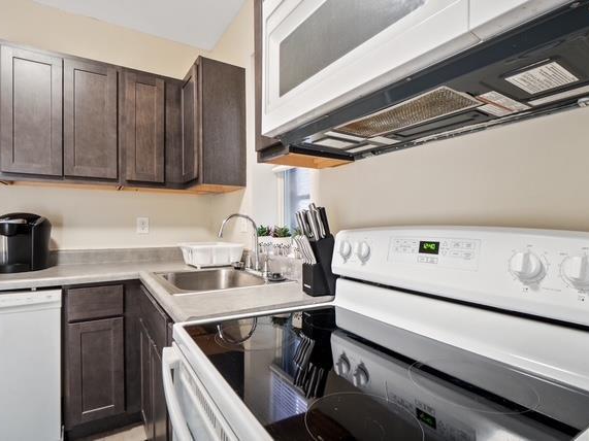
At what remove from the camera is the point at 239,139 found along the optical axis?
2138mm

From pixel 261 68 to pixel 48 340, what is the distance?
1657 millimetres

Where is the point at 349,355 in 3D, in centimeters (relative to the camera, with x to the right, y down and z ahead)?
(12, 31, 75)

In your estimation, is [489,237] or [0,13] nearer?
[489,237]

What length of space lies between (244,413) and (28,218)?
6.66ft

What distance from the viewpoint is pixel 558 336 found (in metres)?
0.62

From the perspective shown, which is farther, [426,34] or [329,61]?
[329,61]

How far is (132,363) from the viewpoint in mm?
1825

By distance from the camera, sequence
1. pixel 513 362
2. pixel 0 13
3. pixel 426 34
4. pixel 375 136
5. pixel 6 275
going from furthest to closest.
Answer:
pixel 0 13
pixel 6 275
pixel 375 136
pixel 513 362
pixel 426 34

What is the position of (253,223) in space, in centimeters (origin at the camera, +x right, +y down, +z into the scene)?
(-23, 1, 178)

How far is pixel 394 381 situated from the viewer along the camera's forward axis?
633 millimetres

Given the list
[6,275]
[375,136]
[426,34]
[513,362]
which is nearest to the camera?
[426,34]

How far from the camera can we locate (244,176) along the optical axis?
7.04 feet

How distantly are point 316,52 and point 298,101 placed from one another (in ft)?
0.40

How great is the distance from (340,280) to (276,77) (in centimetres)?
68

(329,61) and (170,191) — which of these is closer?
(329,61)

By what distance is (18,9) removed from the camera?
210 centimetres

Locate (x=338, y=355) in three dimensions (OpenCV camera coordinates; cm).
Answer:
(10, 31, 75)

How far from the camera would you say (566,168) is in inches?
29.3

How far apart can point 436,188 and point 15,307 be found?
192 cm

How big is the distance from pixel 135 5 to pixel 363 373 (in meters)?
2.58

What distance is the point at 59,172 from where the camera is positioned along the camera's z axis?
1.93 meters

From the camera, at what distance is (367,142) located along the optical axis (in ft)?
3.45
